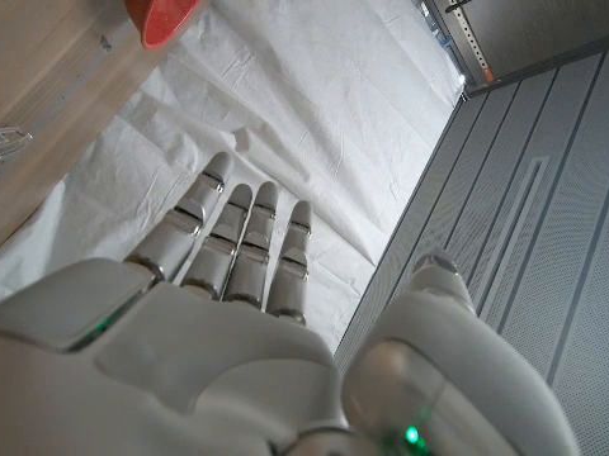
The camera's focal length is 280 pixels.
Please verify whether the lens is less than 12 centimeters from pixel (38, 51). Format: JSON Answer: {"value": false}
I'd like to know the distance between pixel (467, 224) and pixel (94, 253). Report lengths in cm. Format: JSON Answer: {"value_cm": 177.9}
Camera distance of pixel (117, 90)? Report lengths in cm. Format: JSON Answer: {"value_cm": 51.7}
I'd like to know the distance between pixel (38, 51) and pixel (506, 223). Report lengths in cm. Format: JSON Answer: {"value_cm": 180.2}
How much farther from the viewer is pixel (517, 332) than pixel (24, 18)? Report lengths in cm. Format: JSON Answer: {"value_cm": 100.9}
